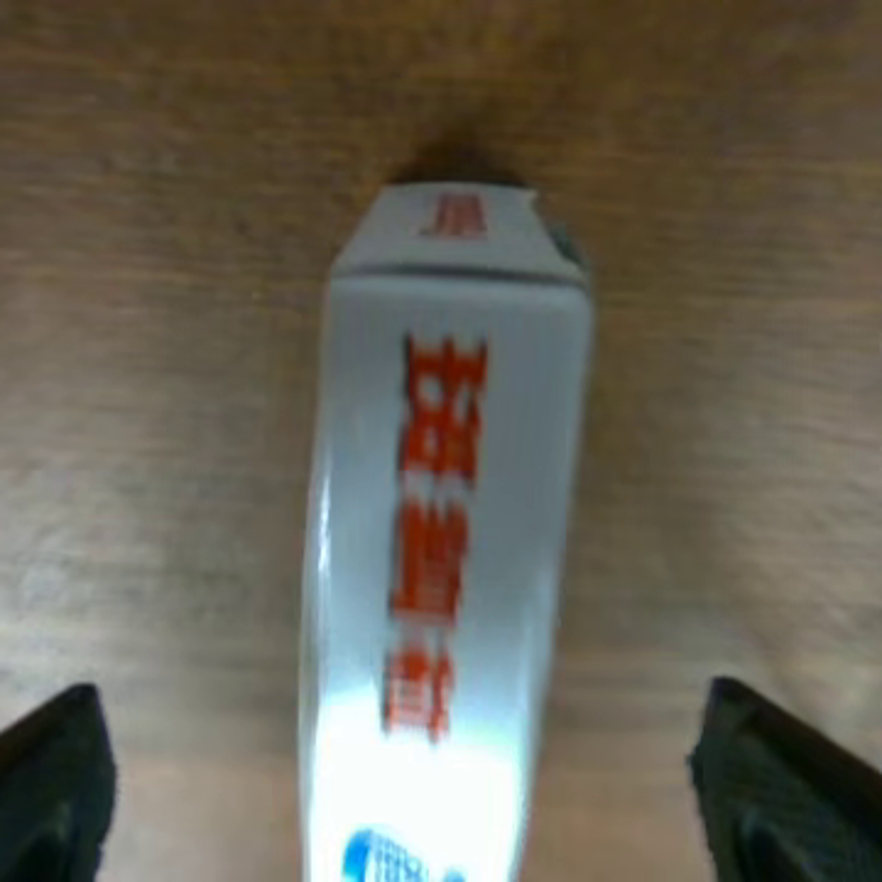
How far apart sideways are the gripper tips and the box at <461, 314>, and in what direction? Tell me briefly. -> Close to 0.5 cm right.
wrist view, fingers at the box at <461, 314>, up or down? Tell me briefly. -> Nudge it up.
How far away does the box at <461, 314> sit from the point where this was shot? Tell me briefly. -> About 7.3 cm.
